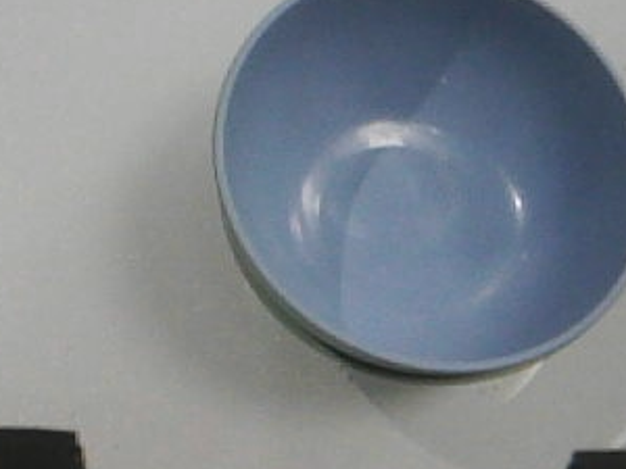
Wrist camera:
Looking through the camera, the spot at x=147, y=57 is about 15.7 in away.
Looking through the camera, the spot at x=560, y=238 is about 13.3 in away.
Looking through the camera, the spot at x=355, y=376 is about 14.2 in away.
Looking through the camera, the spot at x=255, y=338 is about 14.3 in away.
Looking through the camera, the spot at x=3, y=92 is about 15.5 in away.
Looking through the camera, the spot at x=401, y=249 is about 14.0 in away.
